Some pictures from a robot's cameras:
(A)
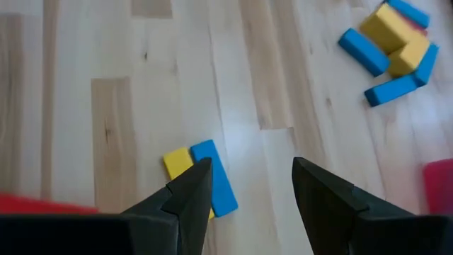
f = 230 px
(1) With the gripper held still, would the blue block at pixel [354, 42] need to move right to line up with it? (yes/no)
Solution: no
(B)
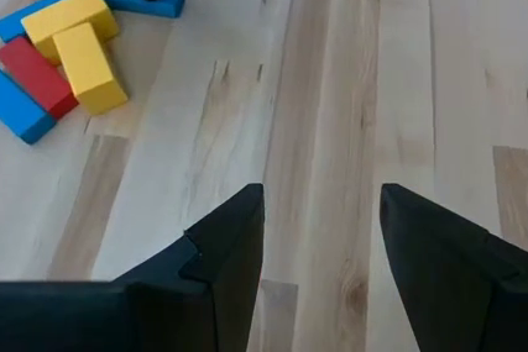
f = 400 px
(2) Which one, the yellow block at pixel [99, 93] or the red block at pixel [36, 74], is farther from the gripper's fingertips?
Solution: the red block
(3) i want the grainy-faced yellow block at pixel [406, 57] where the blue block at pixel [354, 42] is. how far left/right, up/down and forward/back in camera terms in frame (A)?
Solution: left by 6.9 centimetres, up by 2.2 centimetres, forward by 0.4 centimetres
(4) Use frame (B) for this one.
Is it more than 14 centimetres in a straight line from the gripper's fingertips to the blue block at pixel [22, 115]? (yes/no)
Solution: yes
